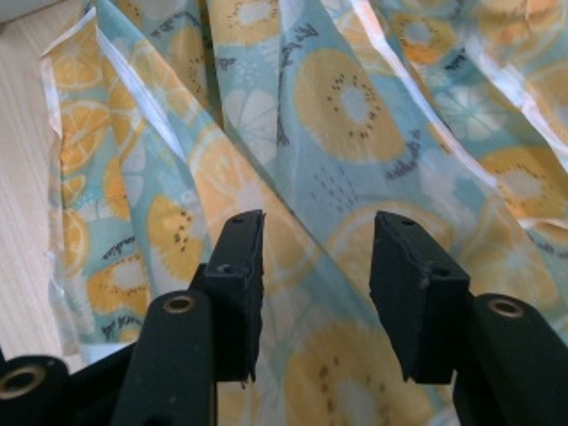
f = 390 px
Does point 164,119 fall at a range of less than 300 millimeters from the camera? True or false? True
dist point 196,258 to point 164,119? Taking depth into account, point 196,258 and point 164,119 are 56 millimeters apart.
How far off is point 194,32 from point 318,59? The 3D distance between point 318,59 and point 194,32 comes to 75 millimeters.
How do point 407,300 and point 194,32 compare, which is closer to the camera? Point 407,300 and point 194,32 differ in depth, and the closer of them is point 407,300.
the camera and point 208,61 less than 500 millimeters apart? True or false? True
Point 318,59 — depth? Point 318,59 appears at a camera distance of 145 millimeters.
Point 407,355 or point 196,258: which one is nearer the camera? Of point 407,355 and point 196,258, nearest the camera position is point 407,355.
